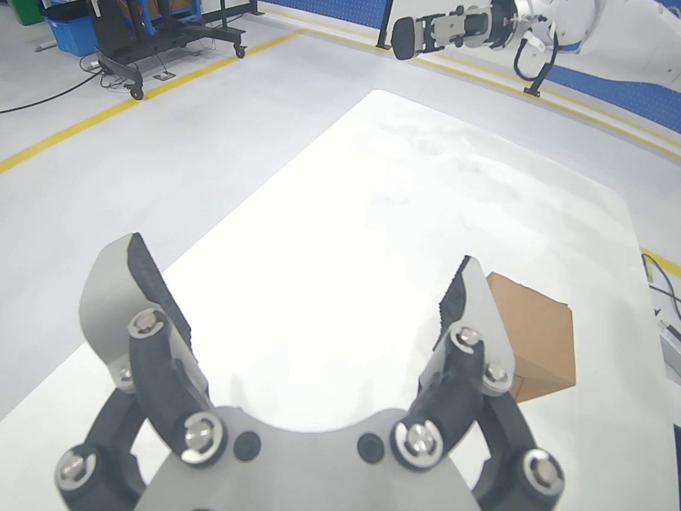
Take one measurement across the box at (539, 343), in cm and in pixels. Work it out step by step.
True span ≈ 9.3 cm
Endpoints: (527, 287), (551, 392)
Apparent span = √((551 − 527)² + (392 − 287)²) = 108 px
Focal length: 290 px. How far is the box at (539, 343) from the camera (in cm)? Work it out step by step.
Distance = focal length × true span ÷ apparent span = 290 × 9.3 ÷ 108 = 25.0 cm
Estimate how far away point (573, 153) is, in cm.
186.4
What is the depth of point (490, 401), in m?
0.077
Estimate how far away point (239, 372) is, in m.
0.268
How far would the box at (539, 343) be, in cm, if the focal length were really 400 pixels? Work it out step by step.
Distance = focal length × true span ÷ apparent span = 400 × 9.3 ÷ 108 = 34.4 cm
